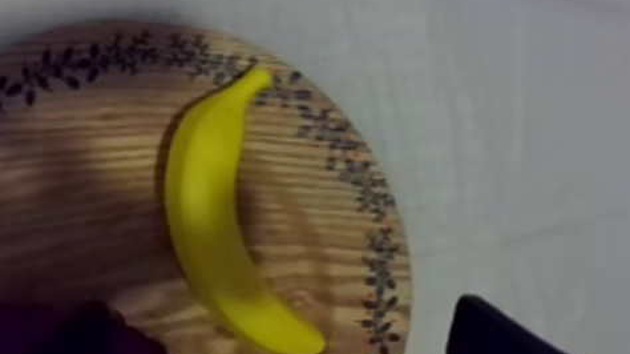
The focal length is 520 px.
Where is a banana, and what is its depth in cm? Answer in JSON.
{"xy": [227, 284], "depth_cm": 25.4}
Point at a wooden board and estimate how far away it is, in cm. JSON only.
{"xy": [17, 218], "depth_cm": 25.1}
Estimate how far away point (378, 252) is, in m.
0.311
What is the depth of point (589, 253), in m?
0.376
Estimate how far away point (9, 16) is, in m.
0.239
